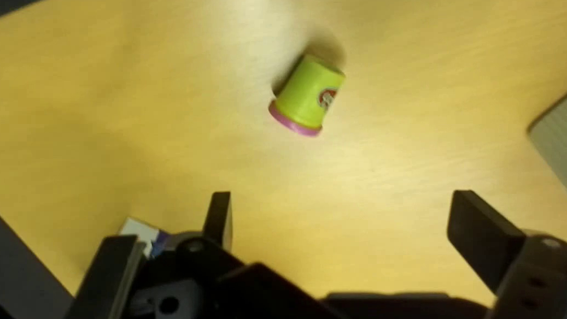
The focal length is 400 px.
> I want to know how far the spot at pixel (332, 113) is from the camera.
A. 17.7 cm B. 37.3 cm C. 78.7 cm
B.
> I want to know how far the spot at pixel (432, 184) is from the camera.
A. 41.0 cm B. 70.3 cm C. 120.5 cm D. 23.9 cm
A.
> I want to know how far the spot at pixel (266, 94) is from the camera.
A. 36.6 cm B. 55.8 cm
A.
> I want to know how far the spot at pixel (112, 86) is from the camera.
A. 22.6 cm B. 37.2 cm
B.
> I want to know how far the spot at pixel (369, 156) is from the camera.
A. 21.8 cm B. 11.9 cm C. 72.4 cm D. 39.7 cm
D.
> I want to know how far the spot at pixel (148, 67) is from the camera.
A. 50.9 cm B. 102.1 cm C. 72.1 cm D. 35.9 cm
D.
